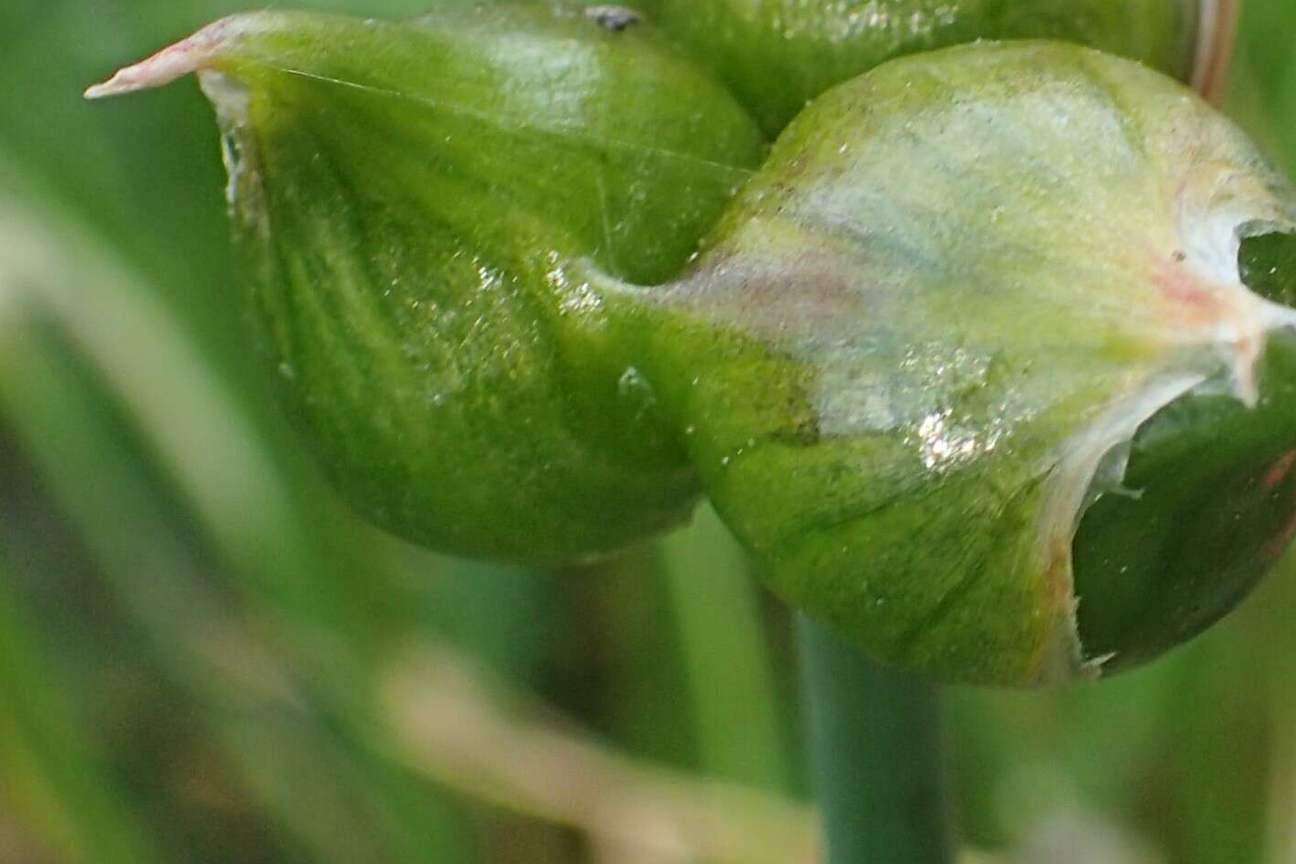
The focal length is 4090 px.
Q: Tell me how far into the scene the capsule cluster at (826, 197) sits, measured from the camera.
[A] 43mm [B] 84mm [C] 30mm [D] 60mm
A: D
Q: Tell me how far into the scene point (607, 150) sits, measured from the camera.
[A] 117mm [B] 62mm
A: B
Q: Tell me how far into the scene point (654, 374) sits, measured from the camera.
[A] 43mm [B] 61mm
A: B
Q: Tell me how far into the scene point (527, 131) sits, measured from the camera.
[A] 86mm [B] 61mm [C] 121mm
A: B
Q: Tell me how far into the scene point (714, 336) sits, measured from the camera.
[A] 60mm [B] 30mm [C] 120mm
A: A
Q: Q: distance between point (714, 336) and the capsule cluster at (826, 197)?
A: 3mm
